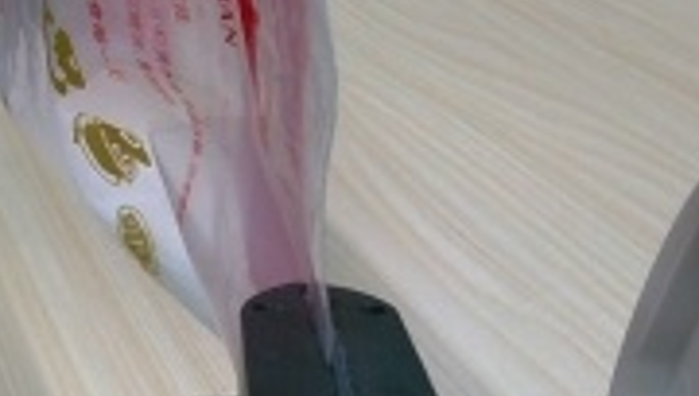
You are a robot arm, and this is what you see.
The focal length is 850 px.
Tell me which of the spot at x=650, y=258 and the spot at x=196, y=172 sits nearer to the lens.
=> the spot at x=196, y=172
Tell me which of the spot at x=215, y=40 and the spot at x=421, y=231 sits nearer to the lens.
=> the spot at x=215, y=40
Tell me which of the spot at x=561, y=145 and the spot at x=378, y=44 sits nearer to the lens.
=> the spot at x=561, y=145
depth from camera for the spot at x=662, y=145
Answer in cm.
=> 39.7 cm
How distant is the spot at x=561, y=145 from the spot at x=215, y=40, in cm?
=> 30.3 cm
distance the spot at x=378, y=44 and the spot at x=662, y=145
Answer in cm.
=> 15.5 cm
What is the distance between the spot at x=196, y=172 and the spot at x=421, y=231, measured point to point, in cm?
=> 22.6 cm
